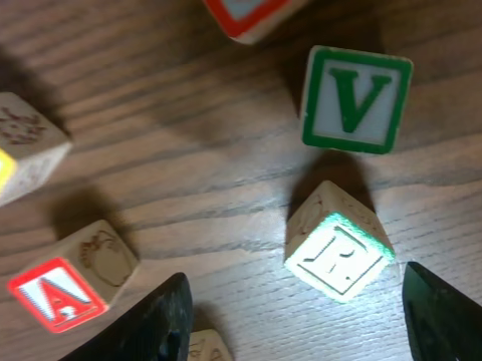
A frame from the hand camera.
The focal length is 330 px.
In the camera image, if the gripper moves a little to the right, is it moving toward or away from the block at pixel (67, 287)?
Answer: Away from.
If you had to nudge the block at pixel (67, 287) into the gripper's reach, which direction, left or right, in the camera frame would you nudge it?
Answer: Right.
